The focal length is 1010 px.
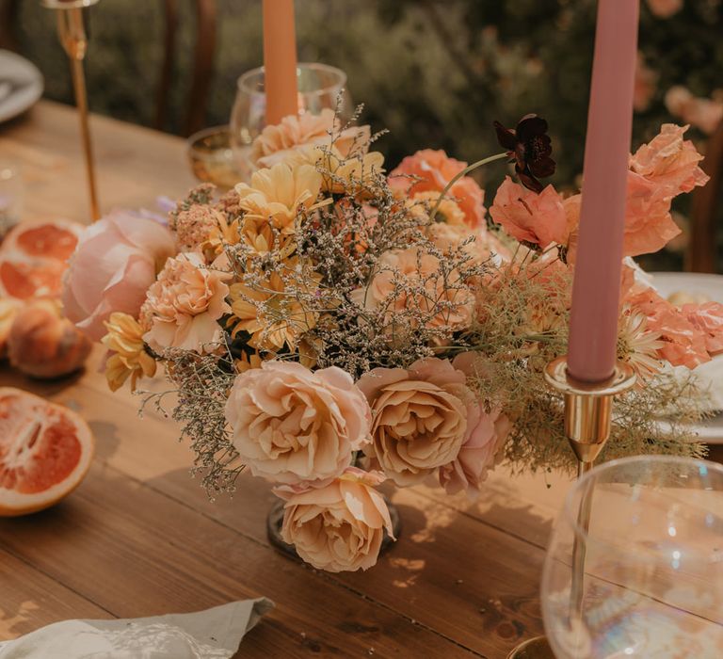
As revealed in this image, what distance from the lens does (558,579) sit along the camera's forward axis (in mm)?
534

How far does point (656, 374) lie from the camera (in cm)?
76

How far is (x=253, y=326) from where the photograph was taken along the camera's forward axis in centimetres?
75

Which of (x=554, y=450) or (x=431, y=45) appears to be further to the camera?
(x=431, y=45)

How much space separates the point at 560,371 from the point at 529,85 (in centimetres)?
275

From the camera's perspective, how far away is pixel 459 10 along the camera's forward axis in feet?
11.3

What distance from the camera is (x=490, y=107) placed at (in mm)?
3406

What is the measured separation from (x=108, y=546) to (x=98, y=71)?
3.61 meters

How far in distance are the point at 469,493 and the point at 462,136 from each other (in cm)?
282

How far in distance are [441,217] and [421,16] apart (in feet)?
10.1

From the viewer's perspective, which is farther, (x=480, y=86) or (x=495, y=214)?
(x=480, y=86)

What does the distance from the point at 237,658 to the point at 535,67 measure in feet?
9.74

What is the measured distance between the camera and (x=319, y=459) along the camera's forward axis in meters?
0.70

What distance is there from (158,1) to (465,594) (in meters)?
3.64

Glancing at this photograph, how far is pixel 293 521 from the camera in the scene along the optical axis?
0.74 metres

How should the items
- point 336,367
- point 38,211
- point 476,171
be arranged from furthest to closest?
point 476,171, point 38,211, point 336,367

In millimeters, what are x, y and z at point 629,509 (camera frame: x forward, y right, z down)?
(585, 154, 104)

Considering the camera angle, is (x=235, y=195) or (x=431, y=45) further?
(x=431, y=45)

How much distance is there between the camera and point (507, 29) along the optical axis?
3197 mm

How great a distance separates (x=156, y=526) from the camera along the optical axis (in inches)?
37.3

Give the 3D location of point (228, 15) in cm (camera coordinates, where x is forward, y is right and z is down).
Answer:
(407, -54, -126)

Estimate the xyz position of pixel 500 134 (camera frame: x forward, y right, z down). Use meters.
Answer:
(0.75, 0.10, -0.14)

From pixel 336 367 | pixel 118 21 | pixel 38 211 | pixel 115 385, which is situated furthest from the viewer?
pixel 118 21
